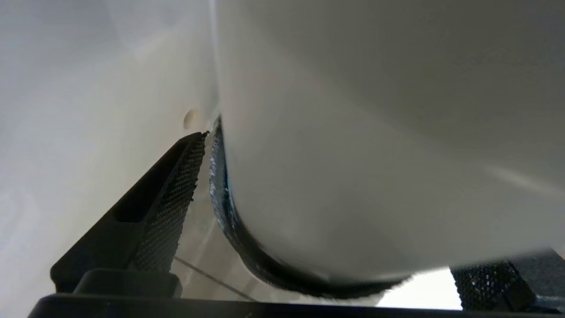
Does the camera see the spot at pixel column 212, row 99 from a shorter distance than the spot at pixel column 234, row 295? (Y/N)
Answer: N.
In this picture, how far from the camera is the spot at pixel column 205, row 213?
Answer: 25.8cm.
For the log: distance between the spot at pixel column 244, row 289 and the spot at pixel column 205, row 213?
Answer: ~7.4cm
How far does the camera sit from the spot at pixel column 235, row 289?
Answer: Depth: 23.2cm.
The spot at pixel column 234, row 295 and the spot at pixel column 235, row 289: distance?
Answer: Around 0.6cm, point to point.
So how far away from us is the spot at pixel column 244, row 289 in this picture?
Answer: It's roughly 23.4cm from the lens.
